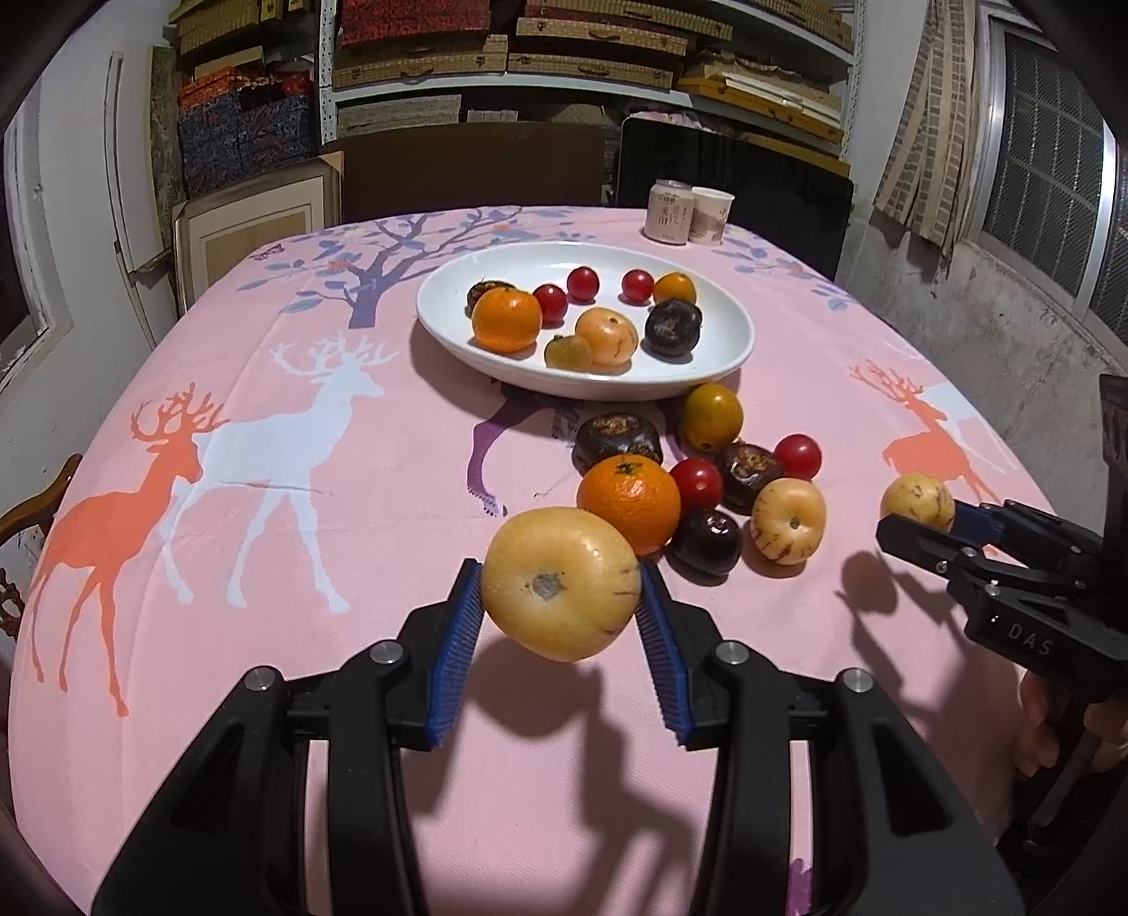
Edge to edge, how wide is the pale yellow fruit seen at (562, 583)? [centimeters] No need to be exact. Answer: Roughly 4 centimeters
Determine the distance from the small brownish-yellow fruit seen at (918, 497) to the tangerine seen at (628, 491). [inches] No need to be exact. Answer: Roughly 5 inches
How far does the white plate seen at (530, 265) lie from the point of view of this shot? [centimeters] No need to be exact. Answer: Roughly 39 centimeters
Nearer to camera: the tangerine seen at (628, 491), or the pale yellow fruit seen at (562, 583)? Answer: The pale yellow fruit
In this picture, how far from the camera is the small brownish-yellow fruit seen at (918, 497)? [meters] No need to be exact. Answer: Roughly 0.14 meters
